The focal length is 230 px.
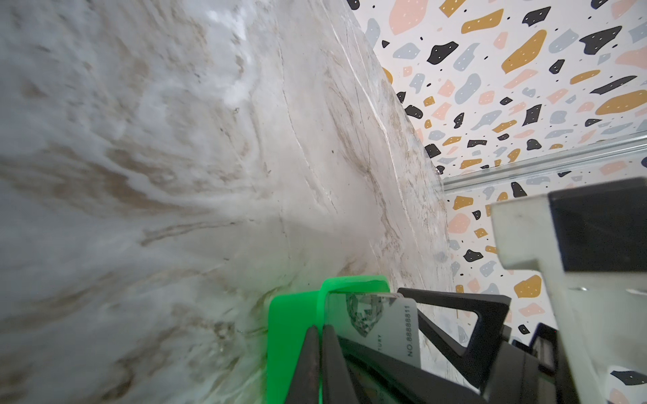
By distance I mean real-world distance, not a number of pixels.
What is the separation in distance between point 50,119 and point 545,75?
1.943 feet

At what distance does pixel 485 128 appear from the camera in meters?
0.49

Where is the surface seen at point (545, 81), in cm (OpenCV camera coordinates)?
(39.0, -20.8, 39.3)

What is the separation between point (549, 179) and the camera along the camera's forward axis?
562 millimetres

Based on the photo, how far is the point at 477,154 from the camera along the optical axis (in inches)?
22.41

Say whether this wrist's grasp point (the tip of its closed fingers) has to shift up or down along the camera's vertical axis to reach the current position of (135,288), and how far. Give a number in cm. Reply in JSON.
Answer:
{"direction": "up", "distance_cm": 2.3}

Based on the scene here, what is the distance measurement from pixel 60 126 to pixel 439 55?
0.46 m

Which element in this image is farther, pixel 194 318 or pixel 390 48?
pixel 390 48

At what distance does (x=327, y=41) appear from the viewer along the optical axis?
0.773 feet

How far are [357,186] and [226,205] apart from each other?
14.9 centimetres

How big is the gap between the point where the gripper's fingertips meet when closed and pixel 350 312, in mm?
23

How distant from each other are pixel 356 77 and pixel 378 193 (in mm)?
138

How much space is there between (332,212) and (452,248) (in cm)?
58.8

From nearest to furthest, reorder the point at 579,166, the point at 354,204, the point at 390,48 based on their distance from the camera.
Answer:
the point at 354,204 < the point at 390,48 < the point at 579,166

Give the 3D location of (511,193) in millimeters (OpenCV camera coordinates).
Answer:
(506, -41, 597)

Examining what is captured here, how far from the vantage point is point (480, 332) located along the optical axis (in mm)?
161

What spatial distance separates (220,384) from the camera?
103 mm

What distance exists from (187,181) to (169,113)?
0.098ft

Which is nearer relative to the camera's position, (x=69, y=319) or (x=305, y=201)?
(x=69, y=319)

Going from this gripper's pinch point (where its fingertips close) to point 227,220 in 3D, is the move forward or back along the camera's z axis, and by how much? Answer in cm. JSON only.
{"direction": "forward", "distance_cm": 2.3}

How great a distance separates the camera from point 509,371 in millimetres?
102

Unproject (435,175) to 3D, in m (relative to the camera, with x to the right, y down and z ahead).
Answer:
(0.301, -0.084, 0.588)

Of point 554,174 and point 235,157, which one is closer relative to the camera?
point 235,157

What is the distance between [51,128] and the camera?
0.07 m

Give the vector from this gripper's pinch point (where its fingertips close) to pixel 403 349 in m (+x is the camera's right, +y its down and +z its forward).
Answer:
(0.038, 0.009, 0.008)

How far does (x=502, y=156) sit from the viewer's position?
22.25 inches

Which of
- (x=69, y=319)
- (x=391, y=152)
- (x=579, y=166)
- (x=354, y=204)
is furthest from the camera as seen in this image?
(x=579, y=166)
